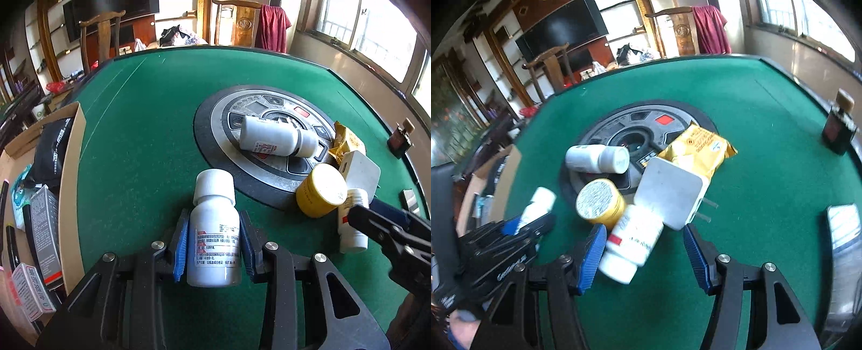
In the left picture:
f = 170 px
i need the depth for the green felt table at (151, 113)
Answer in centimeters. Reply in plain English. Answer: The camera sees the green felt table at (151, 113) at a depth of 20.2 cm.
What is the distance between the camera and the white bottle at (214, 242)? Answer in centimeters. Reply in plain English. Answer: The white bottle at (214, 242) appears at a camera distance of 8.7 cm.
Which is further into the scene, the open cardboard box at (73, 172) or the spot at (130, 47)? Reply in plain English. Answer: Between the open cardboard box at (73, 172) and the spot at (130, 47), the one lying at greater depth is the spot at (130, 47).
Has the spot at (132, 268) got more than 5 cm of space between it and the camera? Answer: yes
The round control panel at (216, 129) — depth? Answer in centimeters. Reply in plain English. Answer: The camera sees the round control panel at (216, 129) at a depth of 18.5 cm.
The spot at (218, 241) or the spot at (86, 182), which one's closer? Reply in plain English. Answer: Of the spot at (218, 241) and the spot at (86, 182), the one nearer the lens is the spot at (218, 241).
